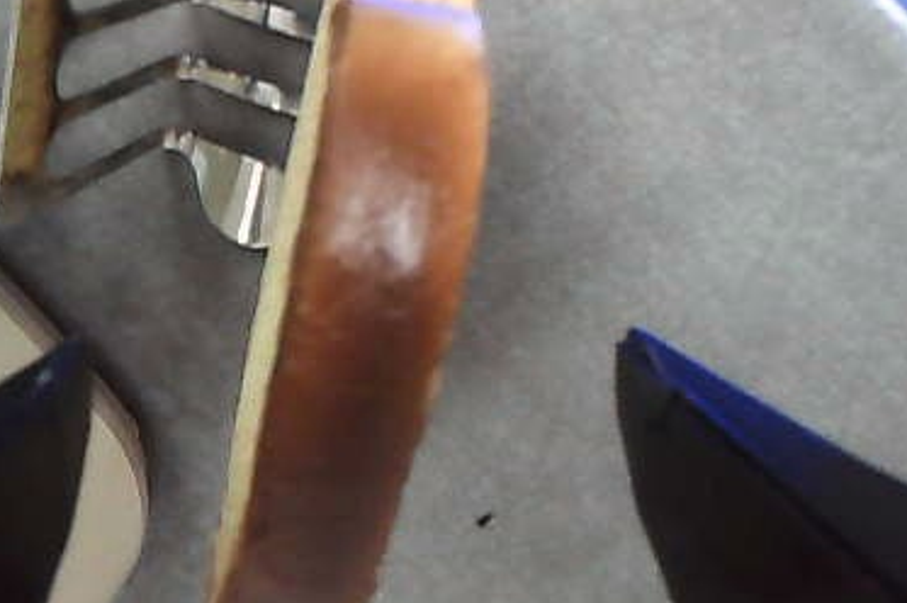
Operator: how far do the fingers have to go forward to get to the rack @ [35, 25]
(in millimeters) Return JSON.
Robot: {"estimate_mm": 95}
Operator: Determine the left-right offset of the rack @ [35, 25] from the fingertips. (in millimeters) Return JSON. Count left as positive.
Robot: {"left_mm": 62}
